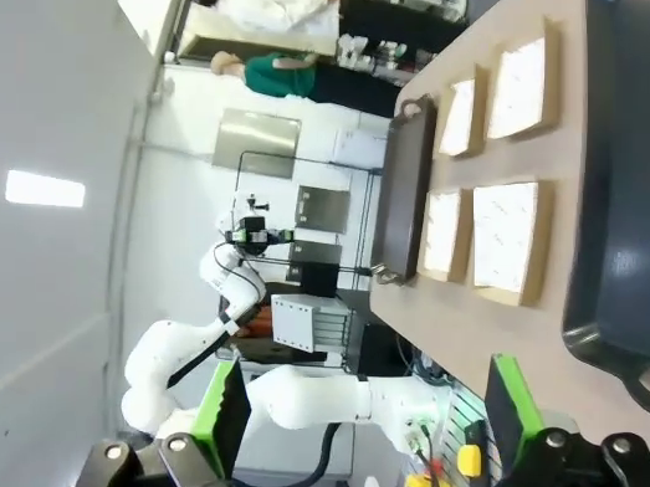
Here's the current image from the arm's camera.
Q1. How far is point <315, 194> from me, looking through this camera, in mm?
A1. About 4512 millimeters.

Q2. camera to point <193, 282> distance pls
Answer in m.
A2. Depth: 4.406 meters.

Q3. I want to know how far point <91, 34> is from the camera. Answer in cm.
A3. Depth: 256.2 centimeters.

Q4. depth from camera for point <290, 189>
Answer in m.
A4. Roughly 4.466 meters from the viewpoint.

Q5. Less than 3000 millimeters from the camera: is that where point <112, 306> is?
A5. No

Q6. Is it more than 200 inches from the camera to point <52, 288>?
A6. No

